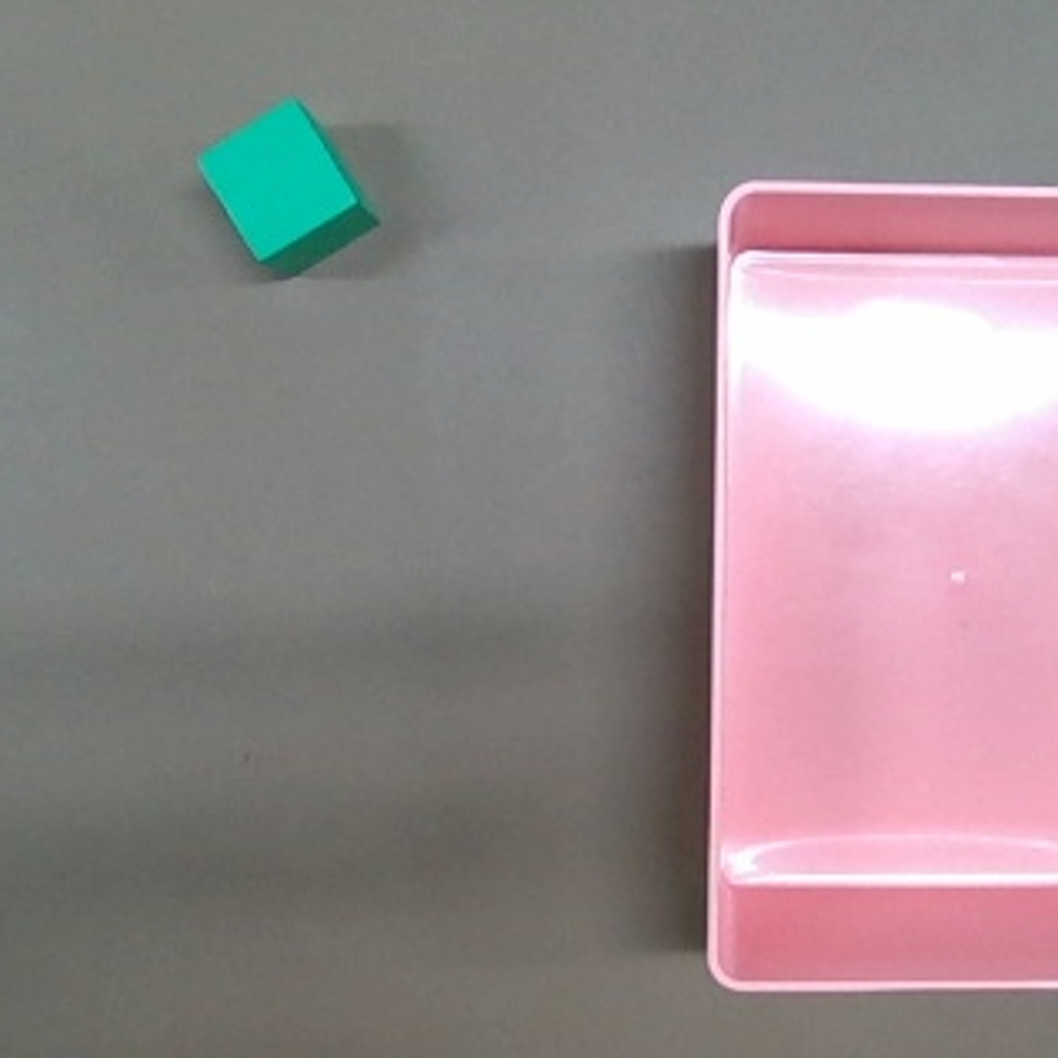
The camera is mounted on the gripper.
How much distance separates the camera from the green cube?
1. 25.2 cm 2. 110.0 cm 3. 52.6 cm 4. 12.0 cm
3
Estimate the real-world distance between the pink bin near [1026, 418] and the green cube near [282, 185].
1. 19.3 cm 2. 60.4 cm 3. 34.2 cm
3
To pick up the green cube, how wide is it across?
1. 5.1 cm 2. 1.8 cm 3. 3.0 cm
1
